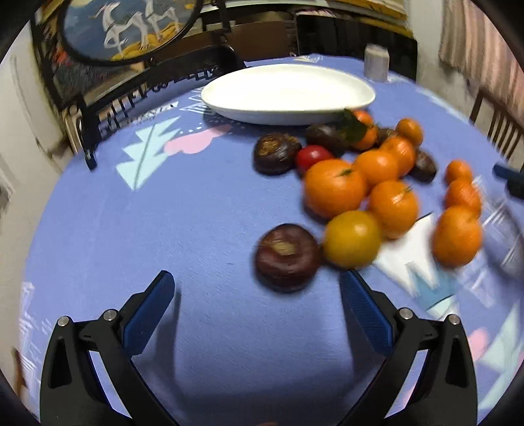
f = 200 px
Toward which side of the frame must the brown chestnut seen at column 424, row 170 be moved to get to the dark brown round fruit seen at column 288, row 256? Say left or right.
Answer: left
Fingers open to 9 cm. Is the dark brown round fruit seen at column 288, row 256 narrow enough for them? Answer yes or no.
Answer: yes
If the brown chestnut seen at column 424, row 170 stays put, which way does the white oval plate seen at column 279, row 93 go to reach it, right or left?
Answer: right
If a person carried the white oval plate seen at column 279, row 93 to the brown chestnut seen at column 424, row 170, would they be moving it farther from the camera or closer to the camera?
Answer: closer
